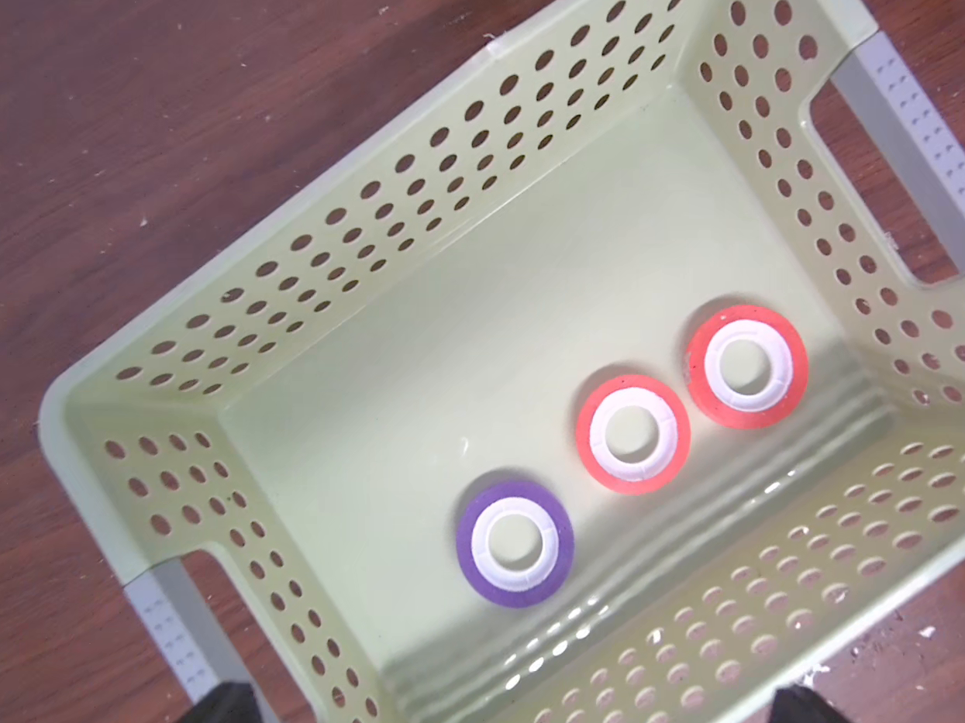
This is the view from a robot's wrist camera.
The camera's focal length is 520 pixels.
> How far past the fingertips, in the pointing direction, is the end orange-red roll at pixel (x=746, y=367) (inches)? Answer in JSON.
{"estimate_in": 6.6}
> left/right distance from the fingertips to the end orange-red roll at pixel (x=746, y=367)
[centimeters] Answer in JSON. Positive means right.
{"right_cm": 11.0}
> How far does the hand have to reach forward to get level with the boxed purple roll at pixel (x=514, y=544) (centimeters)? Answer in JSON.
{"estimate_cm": 13.1}
